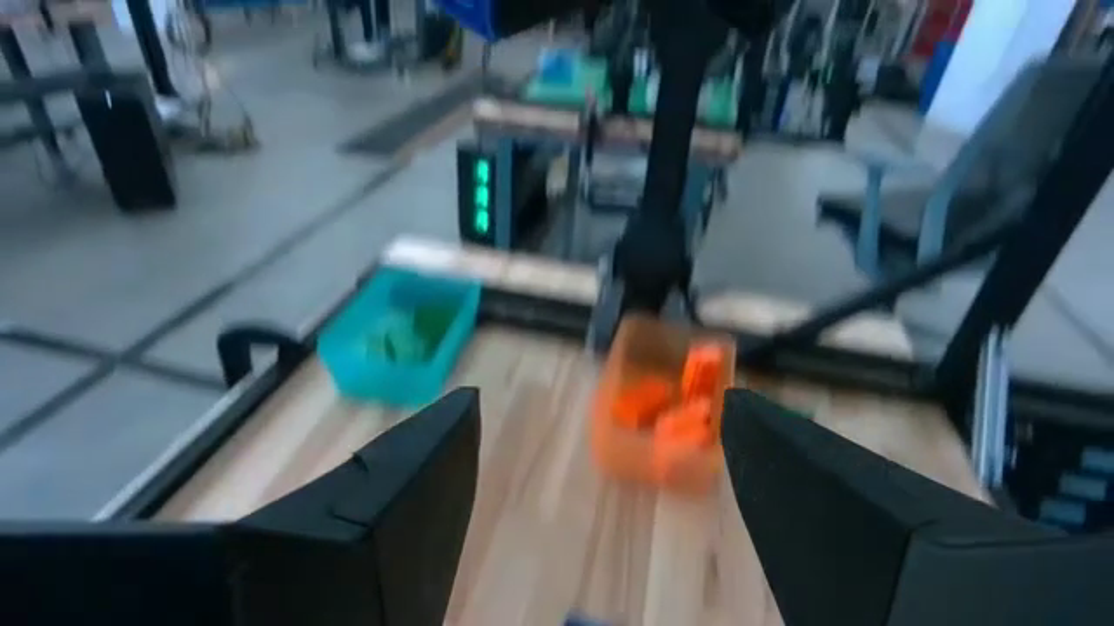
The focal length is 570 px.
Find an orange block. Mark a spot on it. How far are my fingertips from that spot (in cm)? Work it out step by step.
Where the fingertips would meet: pixel (613, 416), depth ≈ 11.0 cm
Orange block: pixel (644, 399), depth ≈ 59.7 cm
Forward = object depth - fingertip depth = 59.7 - 11.0 = 48.7 cm
Right of the fingertips ≈ 7.9 cm
Down from the fingertips ≈ 6.7 cm
Total distance = sqrt(forward^2 + right^2 + down^2) = sqrt(48.7^2 + 7.9^2 + 6.7^2) = 49.8 cm
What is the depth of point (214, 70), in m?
5.070
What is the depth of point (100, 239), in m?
2.673
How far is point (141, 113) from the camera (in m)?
2.742
